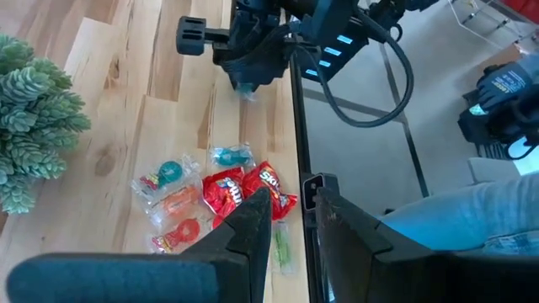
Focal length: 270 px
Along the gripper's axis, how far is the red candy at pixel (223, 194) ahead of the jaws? 19.3cm
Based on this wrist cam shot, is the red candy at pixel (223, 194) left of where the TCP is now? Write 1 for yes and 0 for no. 1
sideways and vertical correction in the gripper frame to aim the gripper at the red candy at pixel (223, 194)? 6.8cm left / 10.2cm down
